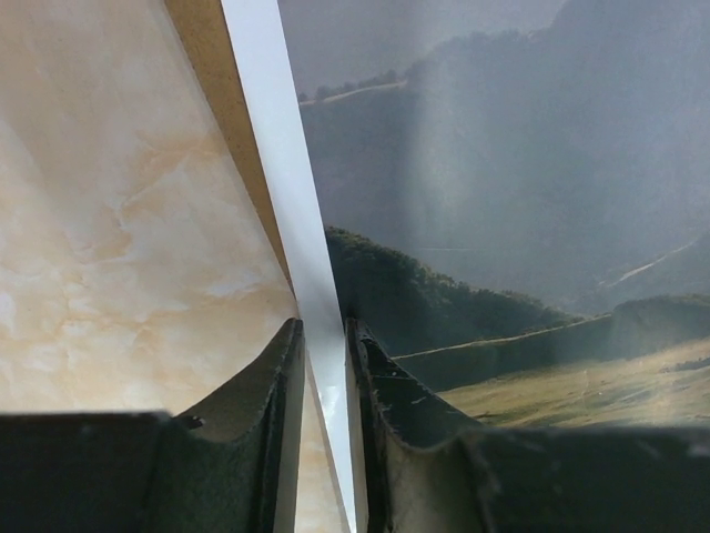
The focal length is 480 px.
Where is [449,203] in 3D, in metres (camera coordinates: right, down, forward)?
(0.026, -0.017, 0.134)

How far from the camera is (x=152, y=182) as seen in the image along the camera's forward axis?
0.431 feet

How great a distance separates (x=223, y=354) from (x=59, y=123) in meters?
0.085

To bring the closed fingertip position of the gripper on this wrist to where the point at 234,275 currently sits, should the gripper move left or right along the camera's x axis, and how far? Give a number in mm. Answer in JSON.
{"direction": "left", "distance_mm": 28}

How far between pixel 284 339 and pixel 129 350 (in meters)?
0.071

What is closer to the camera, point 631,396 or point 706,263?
point 706,263

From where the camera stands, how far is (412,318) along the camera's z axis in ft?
0.497

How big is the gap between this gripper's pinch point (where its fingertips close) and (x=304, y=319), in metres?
0.008

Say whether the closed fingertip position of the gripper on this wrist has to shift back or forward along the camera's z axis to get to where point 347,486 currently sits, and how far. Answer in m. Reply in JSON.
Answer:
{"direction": "forward", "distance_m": 0.044}

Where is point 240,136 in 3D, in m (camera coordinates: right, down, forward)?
(-0.031, -0.035, 0.125)

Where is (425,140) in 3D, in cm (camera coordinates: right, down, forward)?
(1.8, -3.3, 12.6)

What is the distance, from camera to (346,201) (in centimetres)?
13.4

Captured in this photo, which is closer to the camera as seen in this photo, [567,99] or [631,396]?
[567,99]

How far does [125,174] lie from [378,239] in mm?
74

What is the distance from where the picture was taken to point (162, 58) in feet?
0.380

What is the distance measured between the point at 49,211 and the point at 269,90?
0.249 ft

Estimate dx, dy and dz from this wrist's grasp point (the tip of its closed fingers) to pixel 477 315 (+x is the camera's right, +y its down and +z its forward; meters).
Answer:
(0.047, -0.004, 0.002)

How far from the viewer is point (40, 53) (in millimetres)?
115

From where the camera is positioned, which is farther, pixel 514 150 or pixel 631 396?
pixel 631 396

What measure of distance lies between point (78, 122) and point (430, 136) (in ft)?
0.308

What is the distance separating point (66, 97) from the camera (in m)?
0.120

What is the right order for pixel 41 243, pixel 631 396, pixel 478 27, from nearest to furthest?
pixel 478 27 < pixel 41 243 < pixel 631 396

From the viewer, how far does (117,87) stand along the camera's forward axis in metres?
0.119

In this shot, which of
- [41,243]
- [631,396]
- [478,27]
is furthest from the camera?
[631,396]

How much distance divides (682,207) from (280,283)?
0.376 ft

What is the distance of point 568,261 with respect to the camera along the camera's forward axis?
0.467 ft

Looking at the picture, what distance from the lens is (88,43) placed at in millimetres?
114
